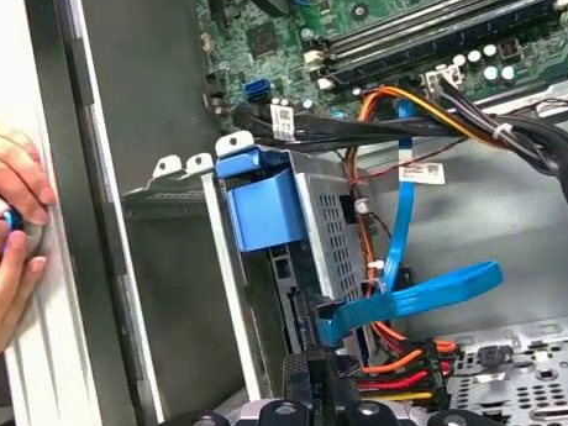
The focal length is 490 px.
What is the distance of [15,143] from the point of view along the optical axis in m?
0.45

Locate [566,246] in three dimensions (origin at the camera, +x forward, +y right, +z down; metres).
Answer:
(0.294, 0.171, 0.020)

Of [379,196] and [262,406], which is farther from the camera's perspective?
[379,196]

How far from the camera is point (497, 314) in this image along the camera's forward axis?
0.31 metres

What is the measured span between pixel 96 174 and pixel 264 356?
0.11 metres

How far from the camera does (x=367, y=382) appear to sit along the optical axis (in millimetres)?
170

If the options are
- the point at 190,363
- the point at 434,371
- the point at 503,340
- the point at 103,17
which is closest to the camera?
the point at 434,371

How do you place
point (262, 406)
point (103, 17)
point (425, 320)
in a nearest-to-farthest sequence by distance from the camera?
point (262, 406) < point (103, 17) < point (425, 320)

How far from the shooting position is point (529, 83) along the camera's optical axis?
0.939 feet

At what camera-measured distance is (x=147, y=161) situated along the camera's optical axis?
0.813 feet

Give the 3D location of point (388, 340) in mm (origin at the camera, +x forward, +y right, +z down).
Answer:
(253, 53, 65)

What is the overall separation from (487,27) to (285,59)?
134 millimetres

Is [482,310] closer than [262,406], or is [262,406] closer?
[262,406]

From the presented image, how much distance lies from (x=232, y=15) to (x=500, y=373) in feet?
0.95

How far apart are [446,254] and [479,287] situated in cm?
16.5

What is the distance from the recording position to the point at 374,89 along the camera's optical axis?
0.951ft

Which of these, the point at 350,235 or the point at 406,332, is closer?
the point at 350,235

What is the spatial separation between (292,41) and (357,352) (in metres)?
0.22

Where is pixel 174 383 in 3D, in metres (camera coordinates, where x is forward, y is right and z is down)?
(0.244, -0.053, 0.083)

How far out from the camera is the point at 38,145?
1.509 ft

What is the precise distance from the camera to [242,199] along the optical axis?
0.654 ft

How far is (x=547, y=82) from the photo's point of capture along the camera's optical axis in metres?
0.28

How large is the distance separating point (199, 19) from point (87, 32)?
16.6 centimetres
